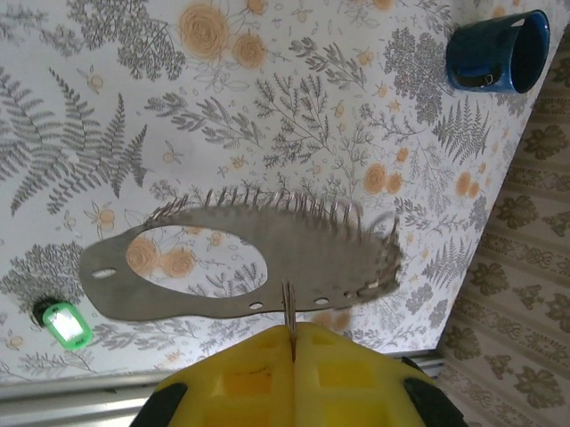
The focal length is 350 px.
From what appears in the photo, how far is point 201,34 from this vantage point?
27.4 centimetres

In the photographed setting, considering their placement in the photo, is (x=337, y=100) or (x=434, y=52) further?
(x=434, y=52)

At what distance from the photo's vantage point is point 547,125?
656 millimetres

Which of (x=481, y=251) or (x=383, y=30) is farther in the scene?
(x=481, y=251)

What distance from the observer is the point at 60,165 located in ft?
0.80

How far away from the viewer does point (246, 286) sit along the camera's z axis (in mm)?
370

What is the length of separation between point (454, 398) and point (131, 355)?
638mm

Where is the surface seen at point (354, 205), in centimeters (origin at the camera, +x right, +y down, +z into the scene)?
(8.3, -1.0, 43.1)

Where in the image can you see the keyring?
[312, 258]

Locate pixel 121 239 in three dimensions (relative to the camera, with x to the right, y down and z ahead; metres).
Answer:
(-0.136, 0.021, 0.283)

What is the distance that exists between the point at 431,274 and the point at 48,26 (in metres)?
0.58

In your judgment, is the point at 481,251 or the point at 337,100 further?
the point at 481,251

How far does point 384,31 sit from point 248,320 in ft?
1.16

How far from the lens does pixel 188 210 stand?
1.015ft

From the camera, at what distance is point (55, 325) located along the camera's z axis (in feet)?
0.88

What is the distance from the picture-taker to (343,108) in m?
0.38

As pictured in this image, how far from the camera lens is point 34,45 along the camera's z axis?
219mm

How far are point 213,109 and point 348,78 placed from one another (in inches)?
6.23
